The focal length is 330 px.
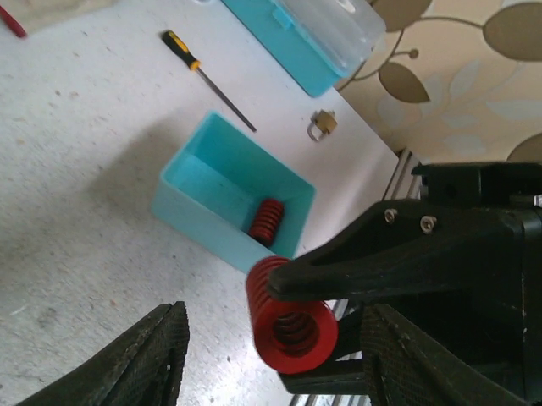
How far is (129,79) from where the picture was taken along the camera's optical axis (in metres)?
0.380

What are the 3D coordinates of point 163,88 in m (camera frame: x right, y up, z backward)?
(-0.138, 0.146, -0.403)

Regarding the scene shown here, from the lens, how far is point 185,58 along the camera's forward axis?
1.417ft

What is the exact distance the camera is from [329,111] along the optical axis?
1.840ft

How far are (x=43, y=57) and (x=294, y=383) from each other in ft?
1.279

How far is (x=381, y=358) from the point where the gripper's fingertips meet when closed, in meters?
0.029

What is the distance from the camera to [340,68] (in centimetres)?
50.6

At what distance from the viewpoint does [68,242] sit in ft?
0.911

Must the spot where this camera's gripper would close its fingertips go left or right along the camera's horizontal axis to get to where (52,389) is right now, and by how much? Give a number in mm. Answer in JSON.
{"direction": "left", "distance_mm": 37}

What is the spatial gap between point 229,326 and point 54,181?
210 mm

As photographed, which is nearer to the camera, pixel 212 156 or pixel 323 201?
pixel 212 156

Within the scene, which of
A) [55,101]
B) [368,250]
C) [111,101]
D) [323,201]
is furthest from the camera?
[323,201]

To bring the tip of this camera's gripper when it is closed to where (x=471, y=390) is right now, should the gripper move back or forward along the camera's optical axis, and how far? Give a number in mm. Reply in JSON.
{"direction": "back", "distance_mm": 42}

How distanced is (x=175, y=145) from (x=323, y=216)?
0.715 ft

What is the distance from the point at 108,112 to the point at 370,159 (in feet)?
1.401

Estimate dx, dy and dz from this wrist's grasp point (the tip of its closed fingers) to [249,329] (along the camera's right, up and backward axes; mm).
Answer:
(-28, -91, -239)

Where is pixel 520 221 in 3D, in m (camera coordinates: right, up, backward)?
(0.079, -0.005, -0.105)

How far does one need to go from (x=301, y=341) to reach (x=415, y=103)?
23.40 inches

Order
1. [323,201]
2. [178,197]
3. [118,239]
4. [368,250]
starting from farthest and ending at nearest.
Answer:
1. [323,201]
2. [118,239]
3. [178,197]
4. [368,250]

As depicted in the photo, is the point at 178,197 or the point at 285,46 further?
the point at 285,46

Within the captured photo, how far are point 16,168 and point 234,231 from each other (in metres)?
0.194

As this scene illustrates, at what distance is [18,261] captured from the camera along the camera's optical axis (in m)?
0.253

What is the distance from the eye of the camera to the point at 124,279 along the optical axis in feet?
0.952

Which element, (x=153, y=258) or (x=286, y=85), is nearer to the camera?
(x=153, y=258)

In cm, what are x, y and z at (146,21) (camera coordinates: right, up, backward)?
(-17.3, 24.6, -43.3)

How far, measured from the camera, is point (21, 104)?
0.998ft

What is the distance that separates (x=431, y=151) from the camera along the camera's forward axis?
653 millimetres
